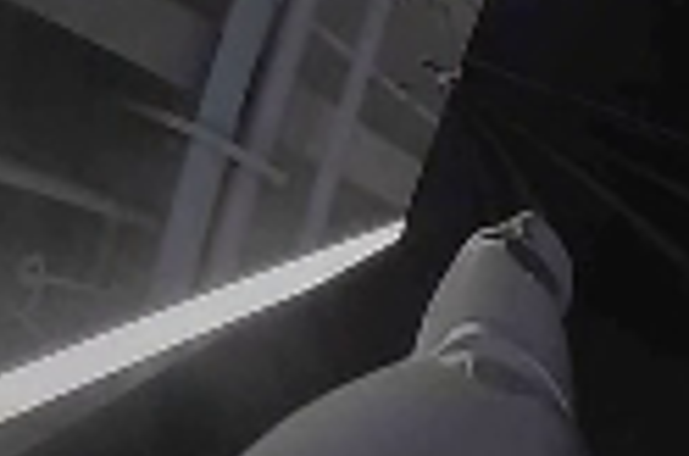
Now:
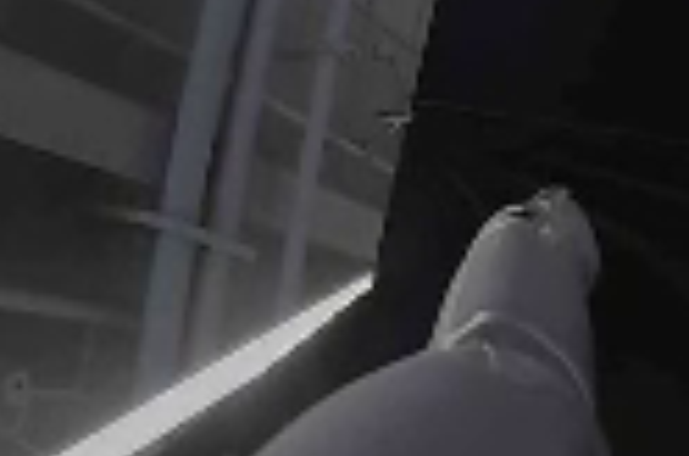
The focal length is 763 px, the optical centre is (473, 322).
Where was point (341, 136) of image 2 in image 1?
[387, 77]
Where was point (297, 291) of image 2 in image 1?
[324, 225]
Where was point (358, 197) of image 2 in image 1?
[397, 142]
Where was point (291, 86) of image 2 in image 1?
[342, 16]
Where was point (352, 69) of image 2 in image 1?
[406, 11]
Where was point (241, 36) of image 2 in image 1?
out of view
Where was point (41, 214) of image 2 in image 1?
[75, 101]
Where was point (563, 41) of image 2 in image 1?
[626, 28]
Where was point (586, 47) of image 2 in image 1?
[649, 39]
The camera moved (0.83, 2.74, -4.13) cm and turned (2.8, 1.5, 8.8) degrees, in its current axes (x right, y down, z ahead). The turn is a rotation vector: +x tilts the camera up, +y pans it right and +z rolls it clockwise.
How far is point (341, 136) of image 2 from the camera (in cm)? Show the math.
Same point in image 1: (387, 77)
Lens distortion: too large to triangulate
Estimated depth ≈ 260.7 cm
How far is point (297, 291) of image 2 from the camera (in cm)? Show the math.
Same point in image 1: (324, 225)
Lens distortion: too large to triangulate
Estimated depth ≈ 259.3 cm
